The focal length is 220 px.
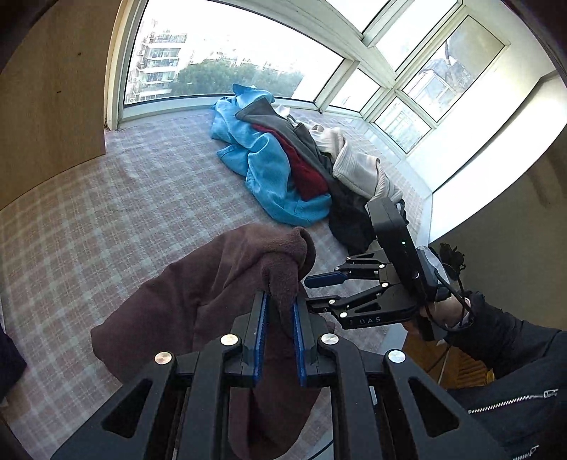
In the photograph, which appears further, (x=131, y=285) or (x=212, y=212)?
(x=212, y=212)

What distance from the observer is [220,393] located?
0.167 ft

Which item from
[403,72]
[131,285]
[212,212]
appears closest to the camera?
[131,285]

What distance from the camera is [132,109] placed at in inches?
13.25

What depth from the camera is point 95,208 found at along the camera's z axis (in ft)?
0.749

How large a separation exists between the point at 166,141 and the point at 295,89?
1.980 ft

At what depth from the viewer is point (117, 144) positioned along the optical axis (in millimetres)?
295

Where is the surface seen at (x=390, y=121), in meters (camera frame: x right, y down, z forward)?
(0.795, -0.856, 1.287)

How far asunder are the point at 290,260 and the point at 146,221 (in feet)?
0.787

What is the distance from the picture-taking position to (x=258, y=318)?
0.094 m

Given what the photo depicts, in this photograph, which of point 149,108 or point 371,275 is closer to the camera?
point 371,275

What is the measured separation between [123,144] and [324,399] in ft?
1.782

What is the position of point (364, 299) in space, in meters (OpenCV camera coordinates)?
(0.079, 0.059, 0.193)

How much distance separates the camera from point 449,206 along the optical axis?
0.842 m

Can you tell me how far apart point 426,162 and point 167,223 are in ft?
5.334

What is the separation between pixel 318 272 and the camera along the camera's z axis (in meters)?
0.361

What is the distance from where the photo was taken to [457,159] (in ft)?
3.459

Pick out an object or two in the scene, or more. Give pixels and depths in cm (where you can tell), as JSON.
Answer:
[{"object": "dark sleeve", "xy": [496, 325]}, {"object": "checked cover", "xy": [106, 219], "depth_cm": 23.1}, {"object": "wooden board", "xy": [53, 99]}, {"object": "window", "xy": [226, 53]}]
